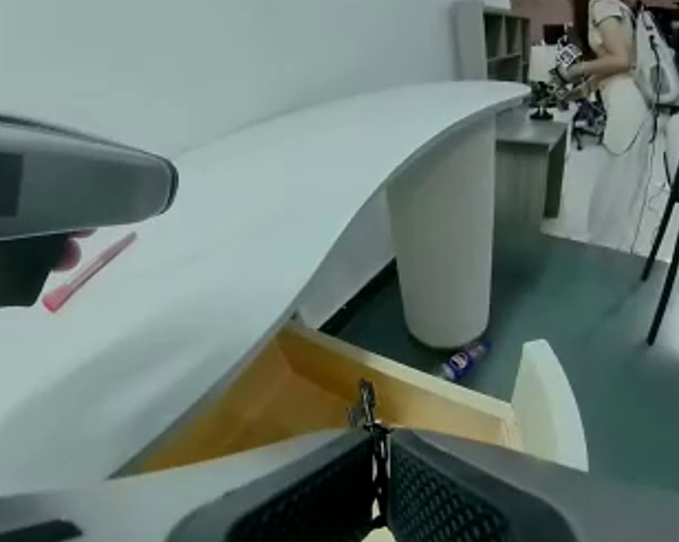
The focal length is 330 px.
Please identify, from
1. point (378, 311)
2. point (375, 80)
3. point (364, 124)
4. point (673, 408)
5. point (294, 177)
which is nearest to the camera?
point (294, 177)

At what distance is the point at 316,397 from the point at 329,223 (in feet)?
0.739

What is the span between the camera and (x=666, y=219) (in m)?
0.774

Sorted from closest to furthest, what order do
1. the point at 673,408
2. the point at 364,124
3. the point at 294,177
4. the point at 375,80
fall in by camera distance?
the point at 294,177, the point at 364,124, the point at 673,408, the point at 375,80

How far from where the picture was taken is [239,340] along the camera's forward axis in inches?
6.87

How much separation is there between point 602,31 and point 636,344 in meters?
1.201

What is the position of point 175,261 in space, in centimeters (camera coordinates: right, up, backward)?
(-13.6, 0.8, -26.9)

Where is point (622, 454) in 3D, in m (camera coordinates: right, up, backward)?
(0.676, -0.462, -0.589)

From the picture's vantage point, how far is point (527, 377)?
18.9 cm

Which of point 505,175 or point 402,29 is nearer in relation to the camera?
point 402,29

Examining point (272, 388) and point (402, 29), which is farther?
point (402, 29)

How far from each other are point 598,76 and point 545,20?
4.428 metres

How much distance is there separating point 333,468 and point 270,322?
0.333ft

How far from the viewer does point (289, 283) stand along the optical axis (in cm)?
20.6

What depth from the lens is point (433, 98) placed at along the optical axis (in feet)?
2.095

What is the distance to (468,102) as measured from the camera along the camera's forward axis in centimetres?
55.0

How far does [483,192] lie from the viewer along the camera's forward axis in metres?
0.721

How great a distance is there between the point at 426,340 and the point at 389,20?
3.546 feet

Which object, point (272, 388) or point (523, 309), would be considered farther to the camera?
point (523, 309)

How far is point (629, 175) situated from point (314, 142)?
153.9 cm

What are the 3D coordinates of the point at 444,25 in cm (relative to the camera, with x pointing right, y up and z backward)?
(42.1, 105.2, -118.4)

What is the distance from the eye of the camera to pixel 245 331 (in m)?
0.179

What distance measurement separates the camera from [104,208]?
0.355 ft
